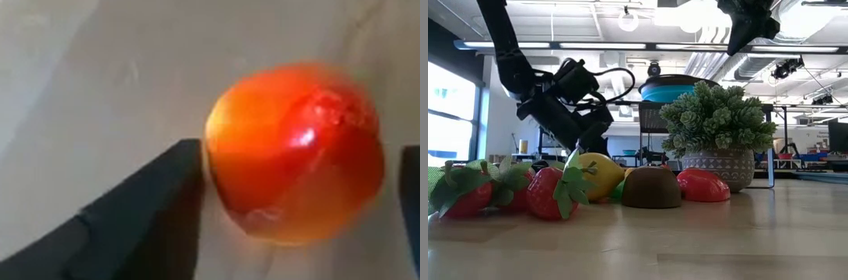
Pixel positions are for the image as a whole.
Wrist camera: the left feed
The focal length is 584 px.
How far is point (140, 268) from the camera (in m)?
0.07
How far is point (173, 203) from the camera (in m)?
0.08
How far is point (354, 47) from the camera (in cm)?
12.8
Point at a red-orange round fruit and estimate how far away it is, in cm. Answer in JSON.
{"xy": [295, 150], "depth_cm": 9.5}
